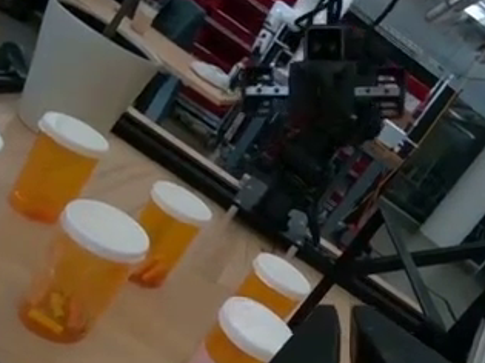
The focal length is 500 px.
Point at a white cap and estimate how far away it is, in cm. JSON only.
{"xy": [100, 226], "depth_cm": 24.9}
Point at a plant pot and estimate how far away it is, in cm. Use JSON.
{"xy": [93, 71], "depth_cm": 53.8}
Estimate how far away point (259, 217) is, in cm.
76.8
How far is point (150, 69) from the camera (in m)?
0.575
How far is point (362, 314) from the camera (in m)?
0.100
